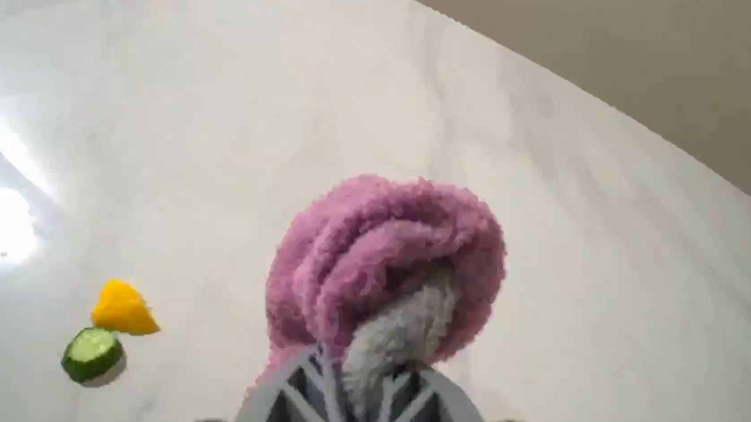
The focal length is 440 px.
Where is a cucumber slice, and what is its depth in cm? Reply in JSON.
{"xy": [95, 349], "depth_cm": 20.1}
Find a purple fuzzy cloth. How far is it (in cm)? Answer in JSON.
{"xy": [367, 244], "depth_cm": 9.8}
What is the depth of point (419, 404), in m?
0.085
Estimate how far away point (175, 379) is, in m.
0.211
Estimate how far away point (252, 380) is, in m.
0.221
